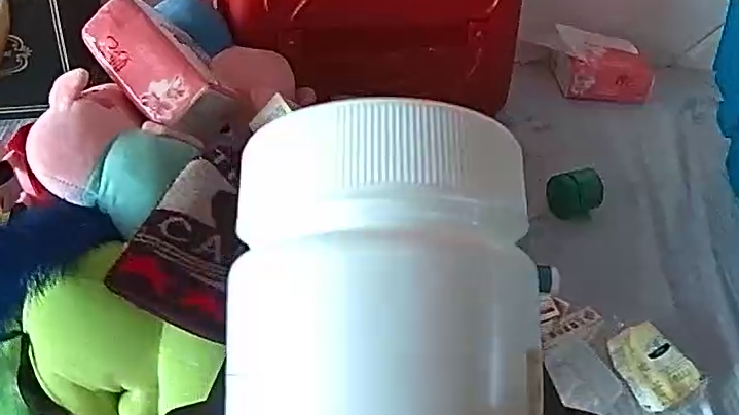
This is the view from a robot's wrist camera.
(1) Under the convention that brightness falls off with distance from the lens in a depth image, which object shows up more dimly, the pink tissue pack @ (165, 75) or the white pill bottle @ (382, 303)?
A. the white pill bottle
B. the pink tissue pack
Solution: B. the pink tissue pack
(2) A scanner reads this picture one horizontal line at a time, beginning with the top line. Which of the white pill bottle @ (382, 303) or the pink tissue pack does it reach first?
A. the pink tissue pack
B. the white pill bottle
Solution: A. the pink tissue pack
(3) If the white pill bottle @ (382, 303) drifted to the left in the image, would it gain clearance from the pink tissue pack?
A. no
B. yes
Solution: A. no
(4) Would a line sliding down from the top of the photo reach the white pill bottle @ (382, 303) before the pink plush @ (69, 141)?
A. yes
B. no
Solution: B. no
(5) Panning which way, right or left, would carry the pink tissue pack out of view before it ever reaches the centre?
A. left
B. right
Solution: B. right
(6) Would the claim 'the white pill bottle @ (382, 303) sits to the left of the pink plush from the camera's view' be accurate?
A. no
B. yes
Solution: A. no
